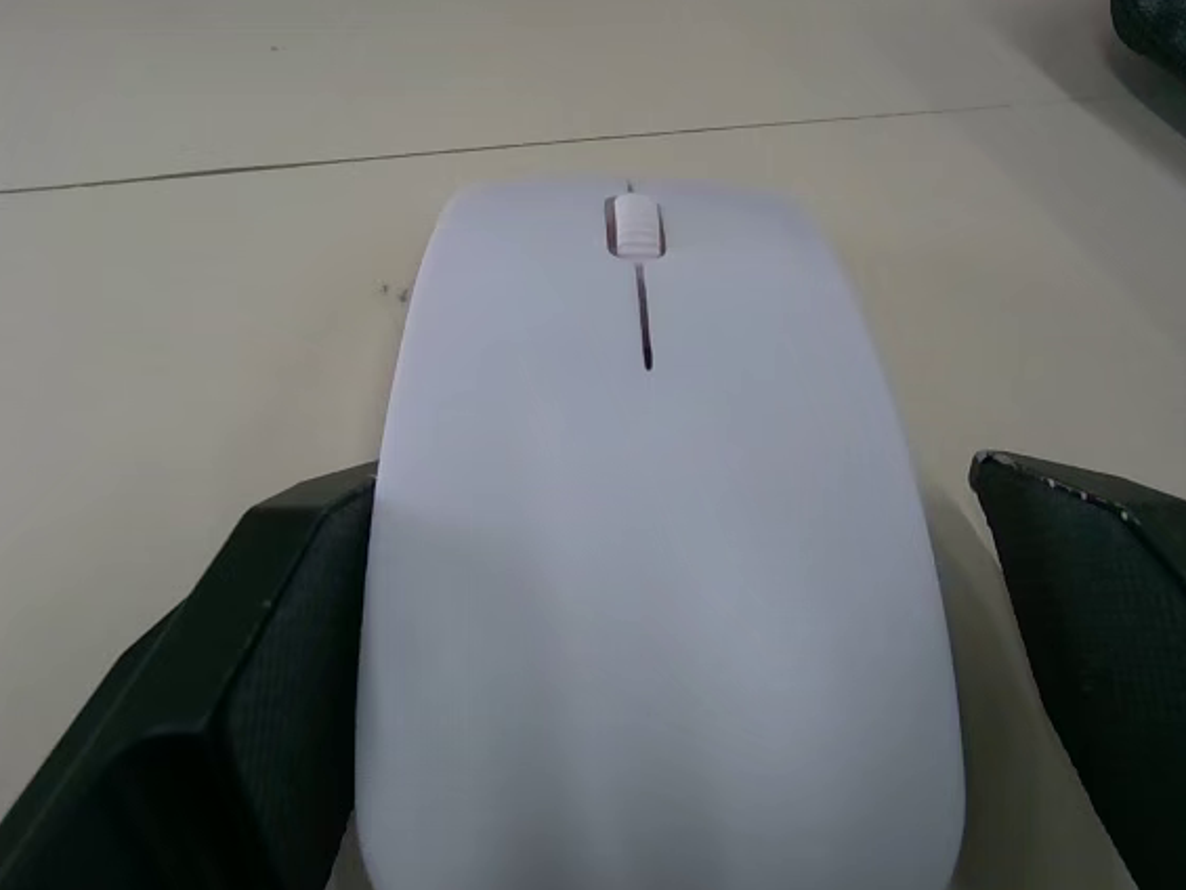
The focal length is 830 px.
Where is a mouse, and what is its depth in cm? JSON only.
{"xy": [655, 691], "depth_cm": 7.1}
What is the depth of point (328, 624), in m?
0.073
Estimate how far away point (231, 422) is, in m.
0.110
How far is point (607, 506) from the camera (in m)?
0.081
